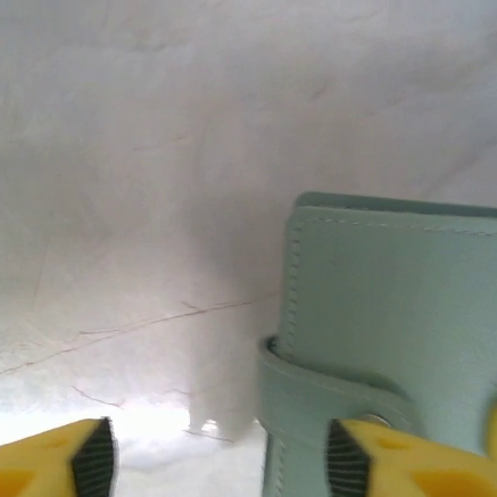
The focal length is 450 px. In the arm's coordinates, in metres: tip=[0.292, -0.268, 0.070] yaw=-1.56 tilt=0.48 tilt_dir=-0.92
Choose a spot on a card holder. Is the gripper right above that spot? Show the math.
Card holder: at (440, 307)
Where the gripper would land: (153, 357)
Offset right in the image ≈ 0.047 m
Offset up in the image ≈ 0.026 m
Image right, in the arm's axes = (cos(yaw), sin(yaw)) = (cos(-1.56), sin(-1.56)) = (0.011, -1.000)
Image up, in the arm's axes = (-sin(yaw), cos(yaw)) = (1.000, 0.011)
Move = offset right × image right + offset up × image up = 0.047 × (0.011, -1.000) + 0.026 × (1.000, 0.011) = (0.027, -0.047) m
Goal = tip + move = (0.292, -0.268) + (0.027, -0.047) = (0.319, -0.315) m
Distance to move = √(0.027² + (-0.047)²) = 0.054 m
Lined up (within 0.02 m)? 0.054 ≥ 0.02, so no
